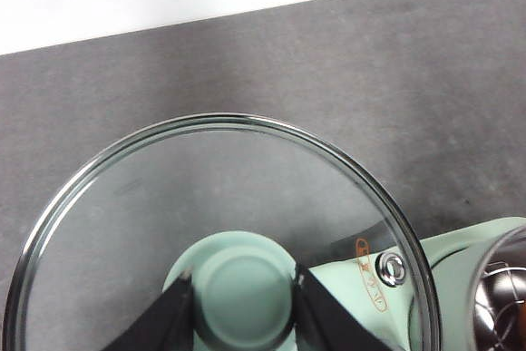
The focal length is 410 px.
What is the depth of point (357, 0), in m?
0.517
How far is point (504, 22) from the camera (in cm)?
51.5
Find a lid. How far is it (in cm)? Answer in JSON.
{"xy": [249, 185], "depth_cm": 41.5}
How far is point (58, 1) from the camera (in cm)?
41.2
